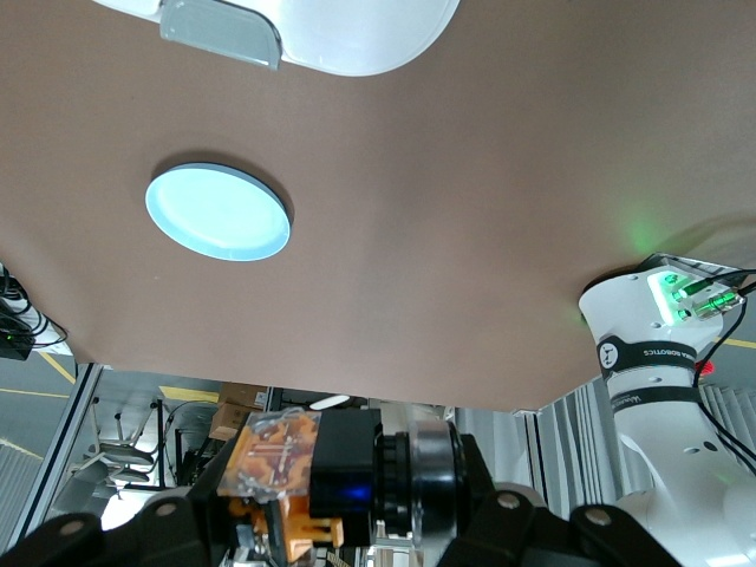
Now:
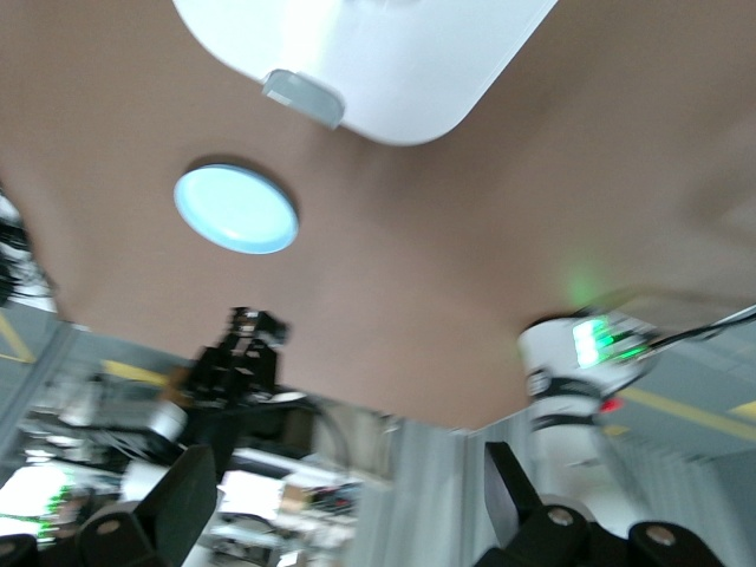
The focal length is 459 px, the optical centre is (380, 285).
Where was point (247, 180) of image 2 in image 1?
[220, 176]
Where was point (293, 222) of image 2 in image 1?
[285, 216]
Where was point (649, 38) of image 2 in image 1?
out of view
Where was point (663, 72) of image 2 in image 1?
out of view
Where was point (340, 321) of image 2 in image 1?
[367, 318]
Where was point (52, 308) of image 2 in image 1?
[71, 352]
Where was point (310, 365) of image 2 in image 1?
[346, 369]
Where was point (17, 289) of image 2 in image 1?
[32, 340]
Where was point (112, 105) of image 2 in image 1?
[45, 117]
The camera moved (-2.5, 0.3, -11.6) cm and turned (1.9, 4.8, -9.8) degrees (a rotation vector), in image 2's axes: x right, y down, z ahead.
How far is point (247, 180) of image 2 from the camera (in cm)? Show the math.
Same point in image 1: (220, 176)
Lens distortion: small
With the camera's turn undone = (220, 176) rotated by (-1.9, -4.8, 9.8) degrees = (198, 159)
Disparity in x = 198 - 247 = -49 px
Pixels from centre = 198 - 380 = -182 px
Depth = (focal length × move right - pixels from centre × move ahead) / disparity = (459 × (-2.5) - (-182) × (-11.6)) / (-49) = (-1147.5 - 2111.2) / (-49) = -3258.7 / (-49) = 66.5 cm
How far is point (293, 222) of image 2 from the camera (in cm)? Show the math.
Same point in image 1: (285, 216)
Lens distortion: small
With the camera's turn undone = (285, 216) rotated by (-1.9, -4.8, 9.8) degrees = (257, 212)
Disparity in x = 257 - 293 = -36 px
Pixels from centre = 257 - 380 = -123 px
Depth = (focal length × move right - pixels from centre × move ahead) / disparity = (459 × (-2.5) - (-123) × (-11.6)) / (-36) = (-1147.5 - 1426.8) / (-36) = -2574.3 / (-36) = 71.5 cm
